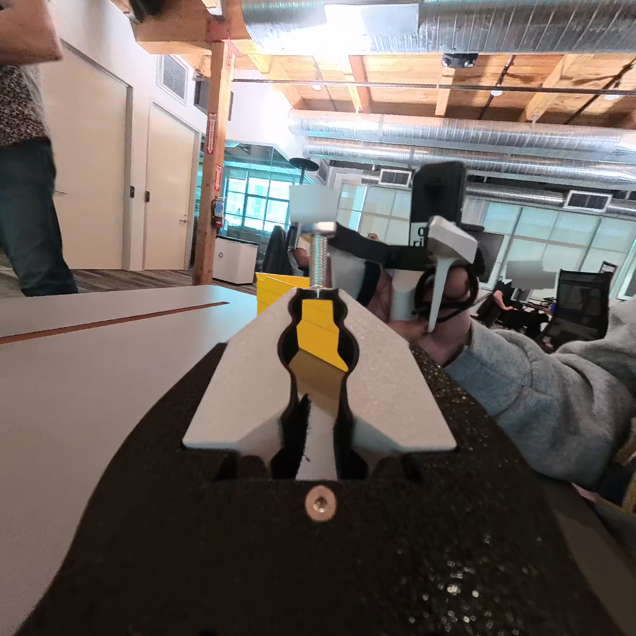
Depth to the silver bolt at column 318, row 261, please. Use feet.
0.5 feet
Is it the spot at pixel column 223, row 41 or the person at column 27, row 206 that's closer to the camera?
the person at column 27, row 206
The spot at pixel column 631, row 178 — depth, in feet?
12.6 feet
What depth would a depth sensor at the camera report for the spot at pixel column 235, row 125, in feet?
14.8 feet
